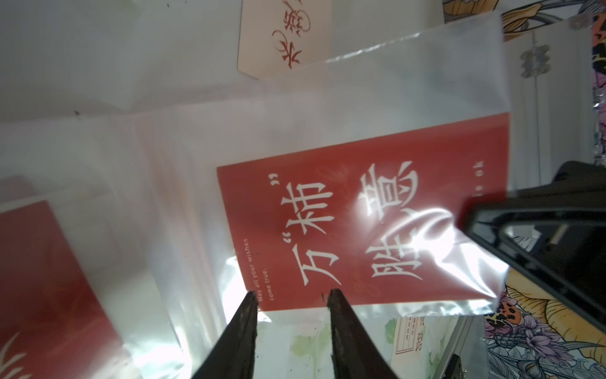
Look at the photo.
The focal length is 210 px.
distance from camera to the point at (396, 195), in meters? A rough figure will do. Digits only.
0.11

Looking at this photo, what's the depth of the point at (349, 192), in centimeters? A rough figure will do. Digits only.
12

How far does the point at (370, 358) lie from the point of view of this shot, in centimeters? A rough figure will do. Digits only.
6

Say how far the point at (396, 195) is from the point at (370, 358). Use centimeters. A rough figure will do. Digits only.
7

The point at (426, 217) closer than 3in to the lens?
No.

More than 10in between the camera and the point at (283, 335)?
No.

